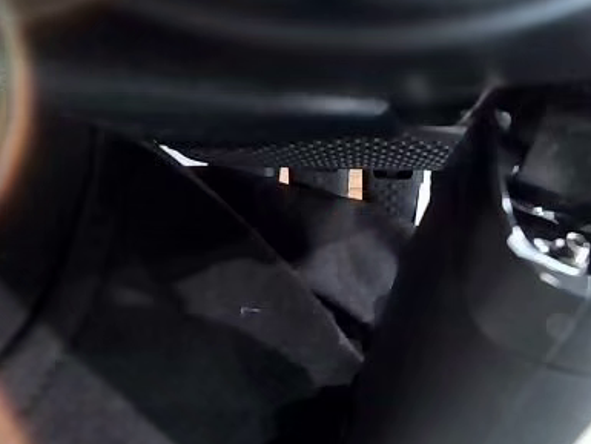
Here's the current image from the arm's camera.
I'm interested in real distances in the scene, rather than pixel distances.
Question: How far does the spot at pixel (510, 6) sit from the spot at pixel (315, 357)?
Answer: Roughly 0.078 m.

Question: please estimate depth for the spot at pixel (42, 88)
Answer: That's 0.068 m.

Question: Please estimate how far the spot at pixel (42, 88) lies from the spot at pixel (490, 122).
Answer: About 0.060 m.

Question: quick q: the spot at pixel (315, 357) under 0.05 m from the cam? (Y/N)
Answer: N.

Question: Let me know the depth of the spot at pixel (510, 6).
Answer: I'd estimate 0.047 m.

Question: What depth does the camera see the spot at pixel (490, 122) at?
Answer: It's about 0.064 m away.

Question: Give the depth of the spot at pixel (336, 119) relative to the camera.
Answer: 0.069 m or so.

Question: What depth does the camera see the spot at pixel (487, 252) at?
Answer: It's roughly 0.064 m from the lens.

